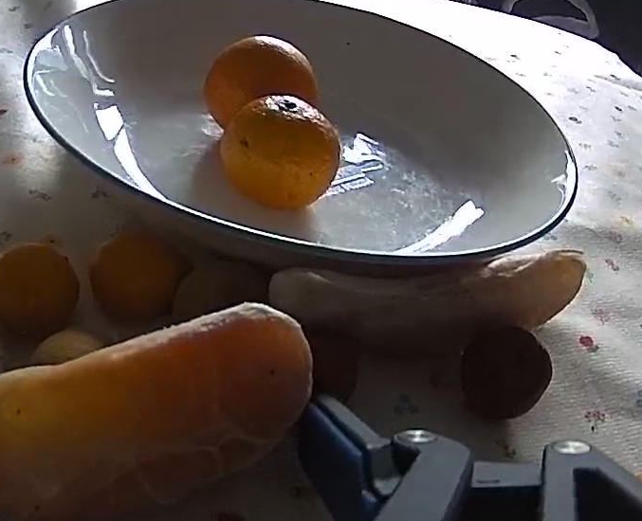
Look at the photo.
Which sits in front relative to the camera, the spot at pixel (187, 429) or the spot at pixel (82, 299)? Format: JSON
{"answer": "spot at pixel (187, 429)"}
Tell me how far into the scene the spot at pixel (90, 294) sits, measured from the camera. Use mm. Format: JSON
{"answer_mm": 194}
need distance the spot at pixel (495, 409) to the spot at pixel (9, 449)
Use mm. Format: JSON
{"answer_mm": 129}
